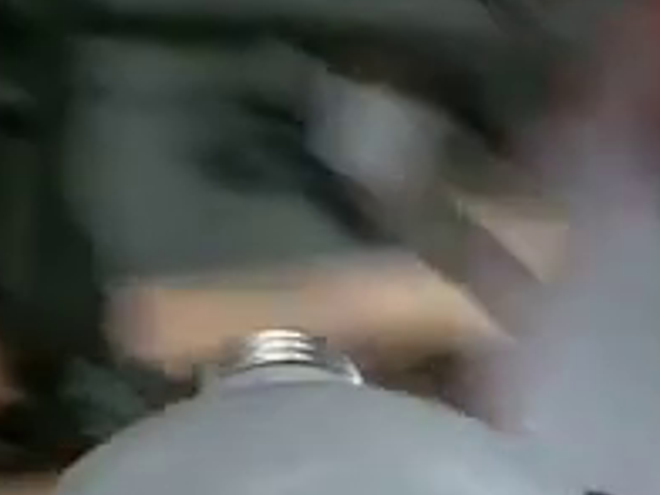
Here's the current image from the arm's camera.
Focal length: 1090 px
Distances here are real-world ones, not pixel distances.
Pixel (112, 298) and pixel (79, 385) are 2.6 in apart.
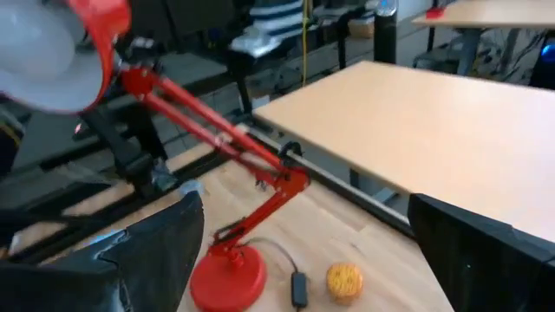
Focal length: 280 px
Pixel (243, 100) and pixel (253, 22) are 28.8 in apart.
